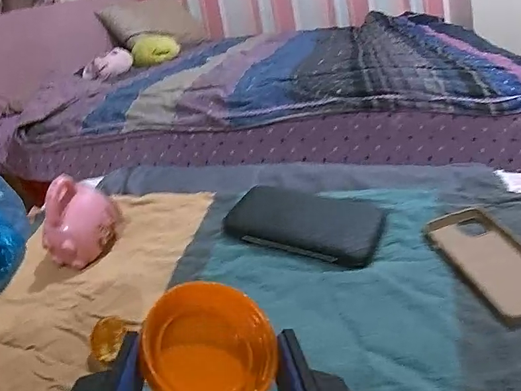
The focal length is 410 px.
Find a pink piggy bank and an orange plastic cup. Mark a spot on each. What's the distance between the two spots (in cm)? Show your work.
Pink piggy bank: pixel (81, 223), depth: about 39.9 cm
Orange plastic cup: pixel (210, 349), depth: about 11.1 cm
Offset across the image: about 13.5 cm
Depth offset = 39.9 - 11.1 = 28.8 cm
Distance = sqrt(offset across the image^2 + depth offset^2) = sqrt(13.5^2 + 28.8^2) = 31.8 cm
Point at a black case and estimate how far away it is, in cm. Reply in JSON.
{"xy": [306, 223], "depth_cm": 37.5}
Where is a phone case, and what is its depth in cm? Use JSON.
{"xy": [498, 263], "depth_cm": 27.9}
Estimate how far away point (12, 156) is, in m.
1.257
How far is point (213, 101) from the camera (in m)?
1.001
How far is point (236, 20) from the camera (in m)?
2.586
